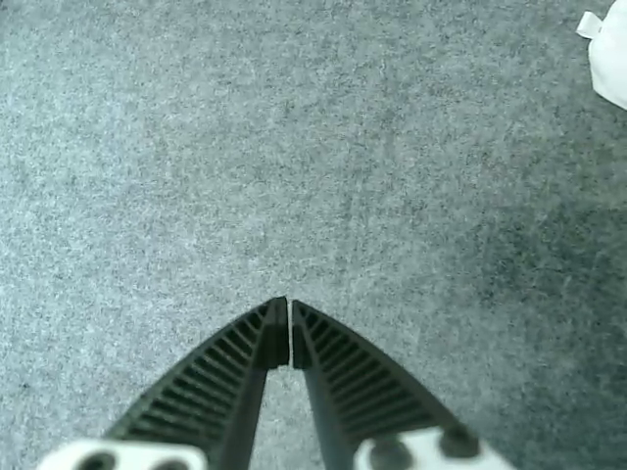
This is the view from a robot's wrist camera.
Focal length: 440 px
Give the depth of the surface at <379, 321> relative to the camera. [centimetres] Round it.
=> 27 centimetres
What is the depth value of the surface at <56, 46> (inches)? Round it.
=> 15 inches
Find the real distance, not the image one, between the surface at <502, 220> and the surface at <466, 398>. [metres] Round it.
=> 0.10 metres
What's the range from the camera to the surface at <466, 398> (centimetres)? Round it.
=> 25 centimetres
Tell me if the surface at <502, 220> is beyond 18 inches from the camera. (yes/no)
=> no
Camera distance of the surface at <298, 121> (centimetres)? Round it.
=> 31 centimetres
